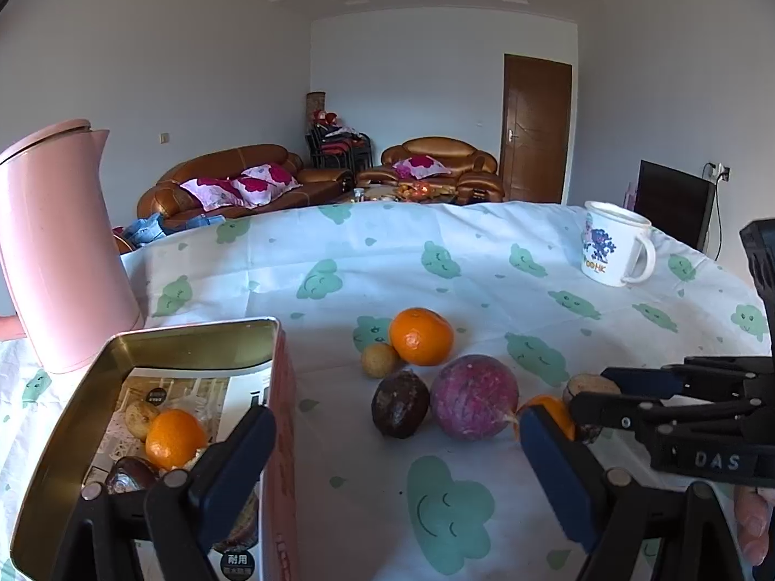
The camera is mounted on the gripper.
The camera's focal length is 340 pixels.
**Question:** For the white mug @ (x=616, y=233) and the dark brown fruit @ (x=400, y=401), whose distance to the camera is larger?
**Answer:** the white mug

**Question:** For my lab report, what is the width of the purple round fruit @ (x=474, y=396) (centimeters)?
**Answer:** 4.8 cm

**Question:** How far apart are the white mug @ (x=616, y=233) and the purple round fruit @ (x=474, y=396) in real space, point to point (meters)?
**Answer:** 0.325 m

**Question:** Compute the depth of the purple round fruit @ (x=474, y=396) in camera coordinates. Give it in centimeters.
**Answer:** 16.6 cm

